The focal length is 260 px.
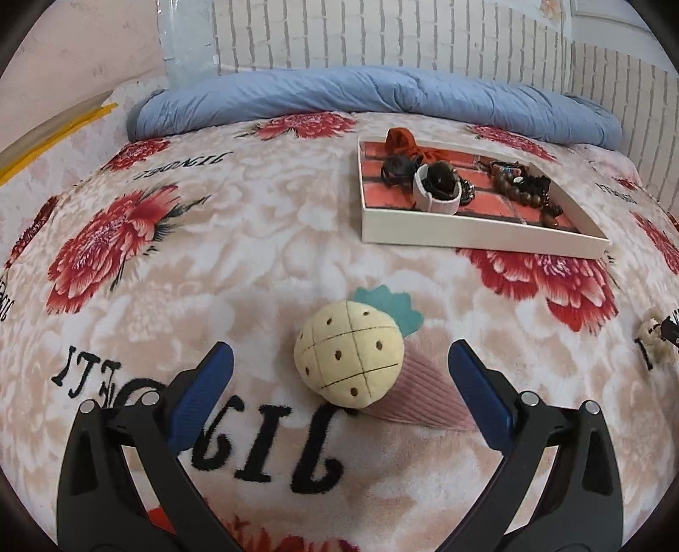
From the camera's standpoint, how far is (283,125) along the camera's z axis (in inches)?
22.31

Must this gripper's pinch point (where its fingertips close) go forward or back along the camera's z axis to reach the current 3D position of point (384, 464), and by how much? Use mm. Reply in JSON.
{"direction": "back", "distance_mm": 22}

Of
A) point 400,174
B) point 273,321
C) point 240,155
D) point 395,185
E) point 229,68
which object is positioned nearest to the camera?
point 273,321

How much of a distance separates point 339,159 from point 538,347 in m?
0.355

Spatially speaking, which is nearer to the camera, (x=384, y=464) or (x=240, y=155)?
(x=384, y=464)

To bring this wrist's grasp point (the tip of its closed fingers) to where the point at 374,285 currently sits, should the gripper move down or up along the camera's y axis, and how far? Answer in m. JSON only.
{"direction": "up", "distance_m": 0.023}

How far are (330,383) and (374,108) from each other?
2.516 ft

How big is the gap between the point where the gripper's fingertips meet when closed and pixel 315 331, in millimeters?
14

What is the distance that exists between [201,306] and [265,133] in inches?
19.32

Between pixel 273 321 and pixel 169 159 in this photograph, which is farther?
pixel 169 159

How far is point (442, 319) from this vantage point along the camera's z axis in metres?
0.176

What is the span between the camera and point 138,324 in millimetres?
166

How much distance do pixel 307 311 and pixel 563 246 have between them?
27.8 centimetres

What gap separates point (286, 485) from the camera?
9.9 cm

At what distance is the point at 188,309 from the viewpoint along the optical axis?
18.1 centimetres

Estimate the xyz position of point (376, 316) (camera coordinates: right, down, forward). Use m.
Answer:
(0.019, 0.024, 0.136)

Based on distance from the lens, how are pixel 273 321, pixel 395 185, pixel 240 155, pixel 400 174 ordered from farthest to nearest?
pixel 240 155
pixel 395 185
pixel 400 174
pixel 273 321

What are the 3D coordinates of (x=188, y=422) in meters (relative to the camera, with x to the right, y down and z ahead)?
(-0.048, 0.049, 0.063)

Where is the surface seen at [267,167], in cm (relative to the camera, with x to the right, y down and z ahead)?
(-11.0, -15.8, 37.0)

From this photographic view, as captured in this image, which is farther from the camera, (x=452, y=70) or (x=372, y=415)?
(x=452, y=70)

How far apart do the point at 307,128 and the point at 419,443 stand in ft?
1.931

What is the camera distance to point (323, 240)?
23.3cm

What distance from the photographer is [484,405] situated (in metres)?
0.072

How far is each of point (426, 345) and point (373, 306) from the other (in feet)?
0.160

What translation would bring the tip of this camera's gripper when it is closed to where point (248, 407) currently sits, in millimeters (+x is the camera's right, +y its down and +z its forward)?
(-53, 45, 1)

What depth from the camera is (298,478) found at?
4.04 inches

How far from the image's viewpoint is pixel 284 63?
0.863 m
